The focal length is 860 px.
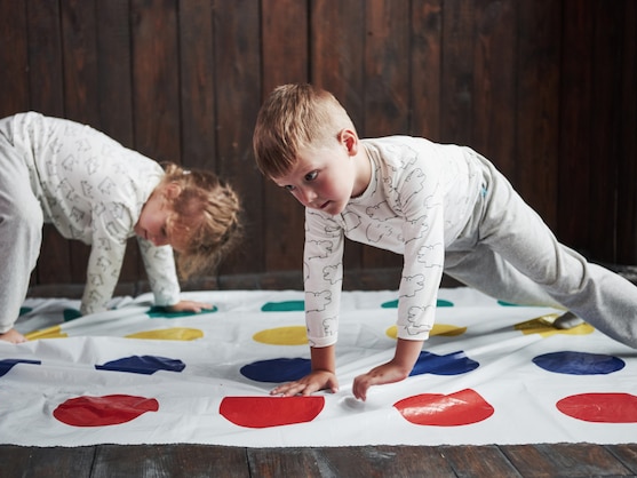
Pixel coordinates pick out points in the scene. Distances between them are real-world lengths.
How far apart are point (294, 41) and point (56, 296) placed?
0.97 m

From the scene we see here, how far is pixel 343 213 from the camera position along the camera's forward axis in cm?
139

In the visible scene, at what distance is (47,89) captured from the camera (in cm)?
237

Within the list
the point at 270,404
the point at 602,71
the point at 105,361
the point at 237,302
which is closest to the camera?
the point at 270,404

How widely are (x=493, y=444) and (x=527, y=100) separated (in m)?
1.64

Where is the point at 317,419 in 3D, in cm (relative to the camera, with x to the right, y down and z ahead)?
(0, 26, 124)

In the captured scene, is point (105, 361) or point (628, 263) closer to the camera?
point (105, 361)

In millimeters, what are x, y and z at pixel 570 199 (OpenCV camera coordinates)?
(770, -121, 2637)

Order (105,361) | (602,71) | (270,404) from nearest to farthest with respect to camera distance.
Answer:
(270,404) → (105,361) → (602,71)

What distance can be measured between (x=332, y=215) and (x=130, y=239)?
3.92ft

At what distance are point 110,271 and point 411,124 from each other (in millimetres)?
1071

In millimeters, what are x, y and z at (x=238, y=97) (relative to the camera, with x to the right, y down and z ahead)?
(-229, -403, 2452)

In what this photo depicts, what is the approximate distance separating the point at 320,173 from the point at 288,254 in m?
1.31

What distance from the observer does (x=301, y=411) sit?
1275 millimetres

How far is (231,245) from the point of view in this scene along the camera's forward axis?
1.96 meters

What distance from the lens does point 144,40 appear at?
2.40 m

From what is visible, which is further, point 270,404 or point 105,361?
point 105,361

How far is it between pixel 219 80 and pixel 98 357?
1.10m

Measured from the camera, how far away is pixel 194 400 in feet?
4.31

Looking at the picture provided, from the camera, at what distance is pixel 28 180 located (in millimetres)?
1785

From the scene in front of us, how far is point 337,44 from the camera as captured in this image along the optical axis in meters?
2.48

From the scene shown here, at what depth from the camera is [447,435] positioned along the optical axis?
1175 mm

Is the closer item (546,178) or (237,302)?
(237,302)
